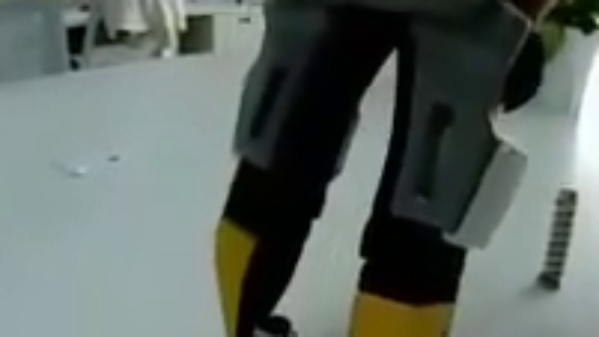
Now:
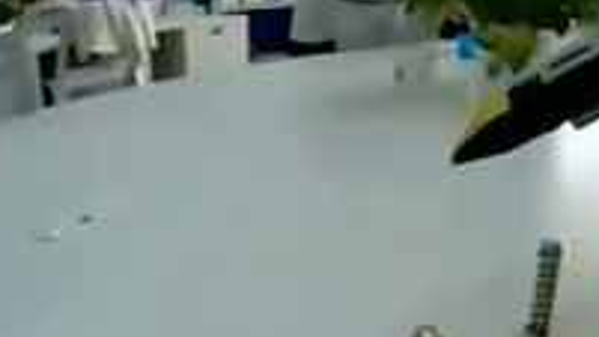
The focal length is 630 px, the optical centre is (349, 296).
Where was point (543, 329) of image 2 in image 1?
[556, 279]
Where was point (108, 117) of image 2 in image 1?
[137, 83]
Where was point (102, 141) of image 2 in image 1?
[131, 102]
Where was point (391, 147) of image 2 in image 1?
hidden
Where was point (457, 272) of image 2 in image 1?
hidden
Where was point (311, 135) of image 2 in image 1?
hidden
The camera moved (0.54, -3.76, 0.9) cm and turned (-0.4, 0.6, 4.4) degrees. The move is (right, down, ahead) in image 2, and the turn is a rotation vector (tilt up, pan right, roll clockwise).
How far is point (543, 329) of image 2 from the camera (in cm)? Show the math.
Same point in image 1: (556, 279)
Lens distortion: too large to triangulate
Estimated depth: about 35.1 cm
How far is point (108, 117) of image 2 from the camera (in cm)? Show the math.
Same point in image 1: (137, 83)
Lens distortion: too large to triangulate
Estimated depth: about 89.3 cm
